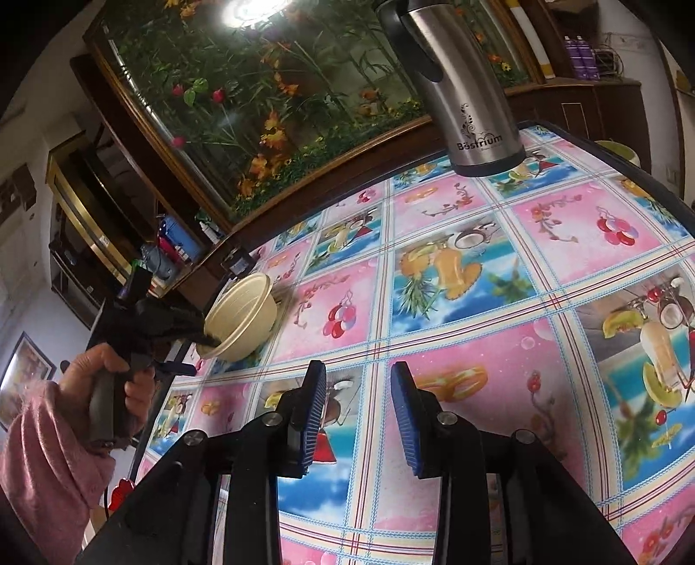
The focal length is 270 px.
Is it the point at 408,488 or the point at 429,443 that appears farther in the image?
the point at 408,488

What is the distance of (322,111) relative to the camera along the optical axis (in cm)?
98.5

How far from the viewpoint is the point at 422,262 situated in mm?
263

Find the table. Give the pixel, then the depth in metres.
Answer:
(457, 278), 0.222 metres

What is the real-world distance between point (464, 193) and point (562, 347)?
0.826 feet

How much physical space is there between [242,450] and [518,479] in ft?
0.255

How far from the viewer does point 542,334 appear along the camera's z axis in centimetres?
14.4

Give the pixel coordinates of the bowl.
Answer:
[243,312]

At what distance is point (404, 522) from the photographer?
4.37 inches

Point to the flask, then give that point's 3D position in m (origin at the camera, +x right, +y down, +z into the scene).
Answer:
(460, 87), at (0.133, -0.265, 0.237)

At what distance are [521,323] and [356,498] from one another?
16.1 cm

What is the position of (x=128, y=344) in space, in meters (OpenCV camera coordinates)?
(-0.212, 0.043, 0.181)

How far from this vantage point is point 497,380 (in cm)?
14.4

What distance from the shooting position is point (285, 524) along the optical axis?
0.139m

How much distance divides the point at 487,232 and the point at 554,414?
18.7 cm

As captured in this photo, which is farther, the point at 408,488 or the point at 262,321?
the point at 262,321

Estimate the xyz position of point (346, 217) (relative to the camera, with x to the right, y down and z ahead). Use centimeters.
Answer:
(-1.4, -14.3, 45.5)

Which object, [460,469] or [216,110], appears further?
[216,110]

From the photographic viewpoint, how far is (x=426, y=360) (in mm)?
185

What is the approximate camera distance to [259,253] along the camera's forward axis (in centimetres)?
60.8
